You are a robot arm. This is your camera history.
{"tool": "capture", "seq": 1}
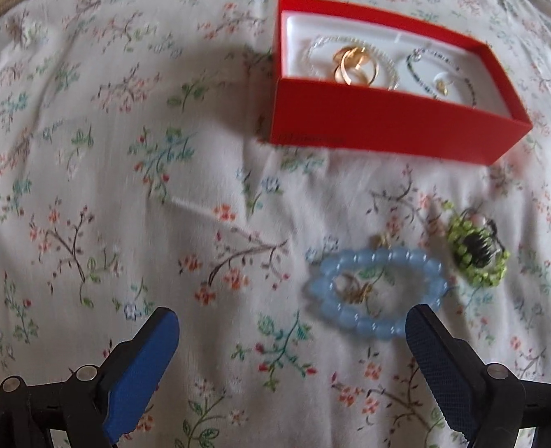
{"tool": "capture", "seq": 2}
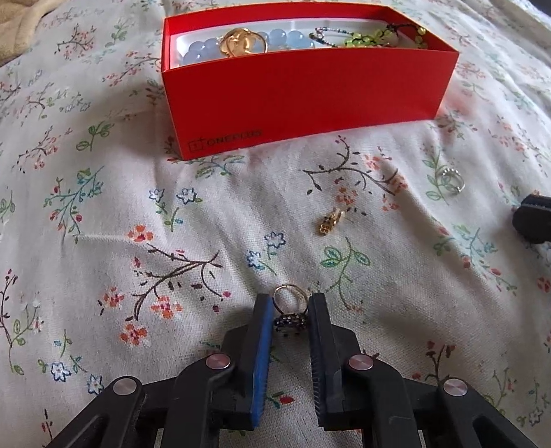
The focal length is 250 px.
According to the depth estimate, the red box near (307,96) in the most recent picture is 15 centimetres from the camera.
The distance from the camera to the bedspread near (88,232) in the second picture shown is 13 centimetres.
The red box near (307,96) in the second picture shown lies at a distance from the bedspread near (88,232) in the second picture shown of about 14 centimetres.
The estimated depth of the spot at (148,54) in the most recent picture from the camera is 21 centimetres.
